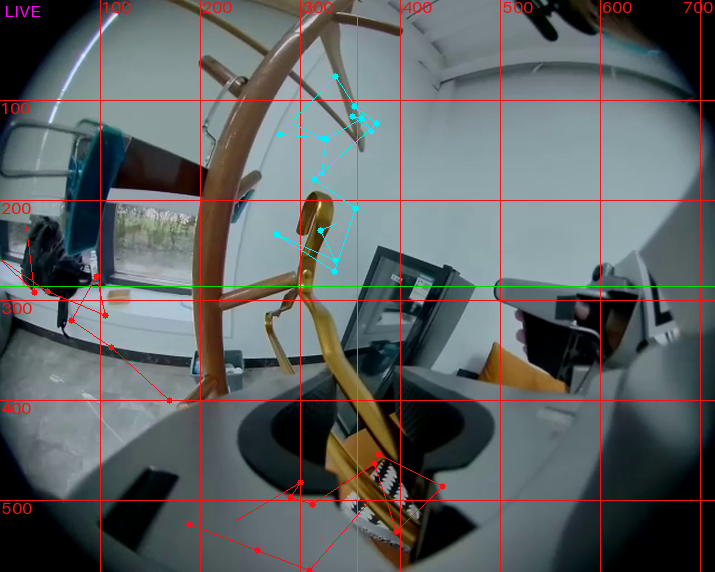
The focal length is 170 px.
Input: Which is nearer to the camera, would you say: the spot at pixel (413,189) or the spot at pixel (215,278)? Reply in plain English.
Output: Should be the spot at pixel (215,278).
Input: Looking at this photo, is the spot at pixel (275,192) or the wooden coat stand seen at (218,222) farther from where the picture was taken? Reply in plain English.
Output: I think the spot at pixel (275,192).
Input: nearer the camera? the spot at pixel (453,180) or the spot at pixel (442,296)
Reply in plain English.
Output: The spot at pixel (442,296) is in front.
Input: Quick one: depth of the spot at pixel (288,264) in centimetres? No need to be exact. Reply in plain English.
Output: About 90 cm from the camera.
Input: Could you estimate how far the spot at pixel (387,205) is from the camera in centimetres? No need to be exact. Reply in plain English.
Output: 109 cm.
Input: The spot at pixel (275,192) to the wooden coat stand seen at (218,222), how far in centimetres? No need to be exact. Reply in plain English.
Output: About 79 cm apart.
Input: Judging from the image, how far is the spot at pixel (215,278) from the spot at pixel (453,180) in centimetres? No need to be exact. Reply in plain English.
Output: They're about 125 cm apart.
